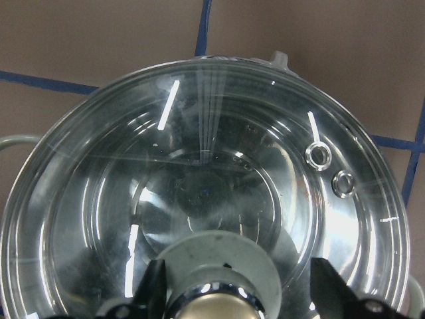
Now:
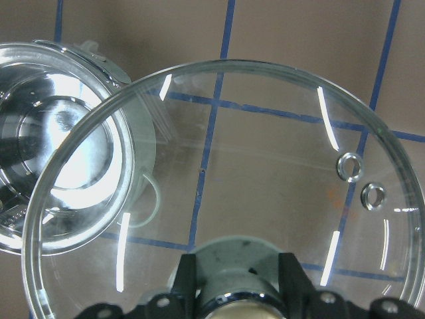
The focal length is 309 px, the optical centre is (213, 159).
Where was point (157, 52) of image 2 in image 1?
[342, 78]
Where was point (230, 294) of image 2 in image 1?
moved
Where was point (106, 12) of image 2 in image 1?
[274, 19]
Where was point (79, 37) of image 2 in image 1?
[231, 55]
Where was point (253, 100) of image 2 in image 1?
out of view
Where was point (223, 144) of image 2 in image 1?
out of view
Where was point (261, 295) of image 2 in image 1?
moved
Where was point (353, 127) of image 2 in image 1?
out of view
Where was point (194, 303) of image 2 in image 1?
on the gripper
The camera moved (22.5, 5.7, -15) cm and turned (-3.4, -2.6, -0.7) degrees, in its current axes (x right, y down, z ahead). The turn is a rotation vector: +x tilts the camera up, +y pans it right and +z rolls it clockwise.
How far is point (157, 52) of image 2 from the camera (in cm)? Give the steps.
Same point in image 1: (342, 78)
Lens distortion: small
With the camera's turn undone = (342, 78) rotated by (3.4, 2.6, 0.7) degrees = (362, 58)
Shift in x = 362 - 157 = 205 px
Pixels from centre = 362 - 213 = 149 px
Depth = (focal length × move right - pixels from centre × move ahead) / shift = (309 × 22.5 - 149 × (-15)) / 205 = (6952.5 - (-2235)) / 205 = 9187.5 / 205 = 44.8 cm
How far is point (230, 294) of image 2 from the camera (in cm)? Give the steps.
Same point in image 1: it moved, so can't triangulate
Depth by eye ≈ 12.3 cm
